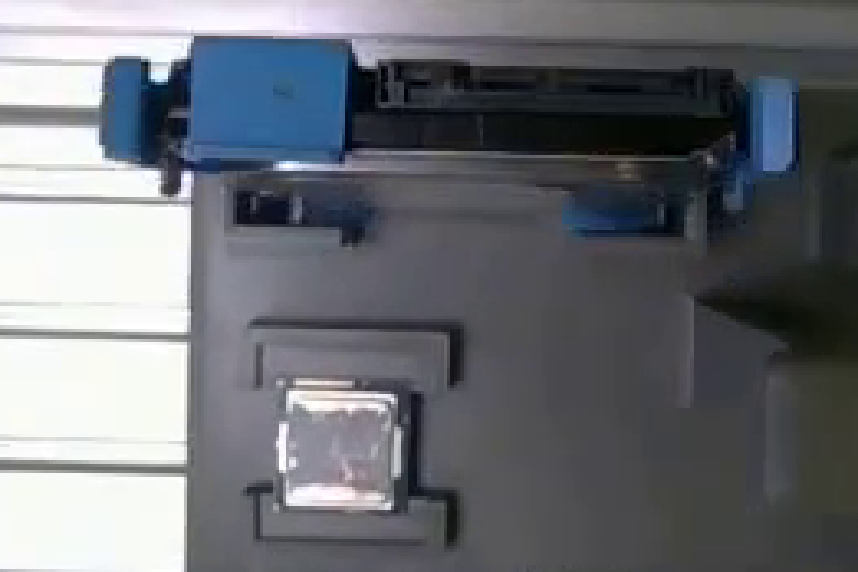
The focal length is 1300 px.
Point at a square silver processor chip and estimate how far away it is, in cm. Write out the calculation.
Pixel: (340, 432)
Edge pixels: (277, 448), (402, 448)
Size in pixels = 402 - 277 = 125 px
Real size ≈ 3.4 cm
Distance from the camera = focal length × real size / size in pixels = 1300 × 3.4 / 125 = 35.4 cm
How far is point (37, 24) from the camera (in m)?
0.37
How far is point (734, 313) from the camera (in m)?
0.37
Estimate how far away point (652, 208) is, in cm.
33.2
